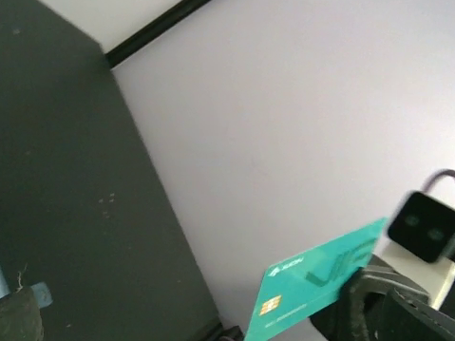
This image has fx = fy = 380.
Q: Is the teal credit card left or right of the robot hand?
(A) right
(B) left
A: A
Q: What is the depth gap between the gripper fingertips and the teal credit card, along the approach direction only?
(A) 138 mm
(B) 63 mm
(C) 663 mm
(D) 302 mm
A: B
